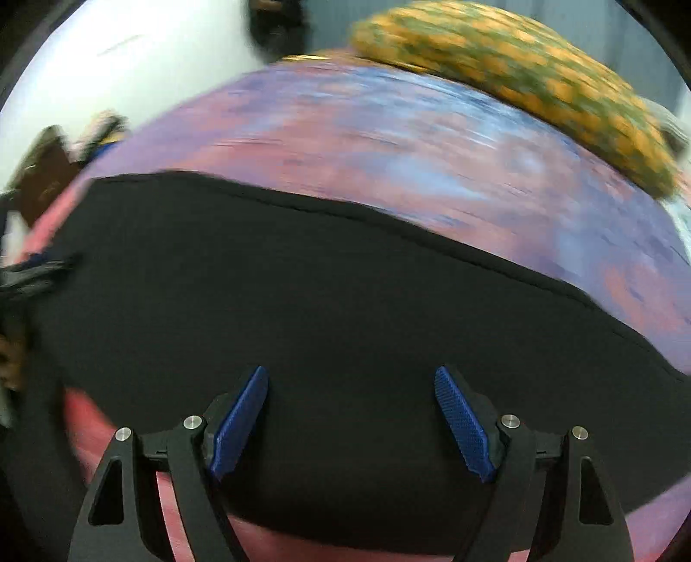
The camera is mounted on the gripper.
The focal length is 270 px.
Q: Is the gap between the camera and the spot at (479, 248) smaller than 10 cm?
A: Nope
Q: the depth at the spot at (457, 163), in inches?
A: 10.1 in
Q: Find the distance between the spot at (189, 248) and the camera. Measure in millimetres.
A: 171 mm
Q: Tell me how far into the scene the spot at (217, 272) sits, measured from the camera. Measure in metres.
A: 0.161 m
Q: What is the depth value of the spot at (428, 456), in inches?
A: 4.4 in
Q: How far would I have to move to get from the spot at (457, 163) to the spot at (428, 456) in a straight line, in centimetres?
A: 28.4 cm
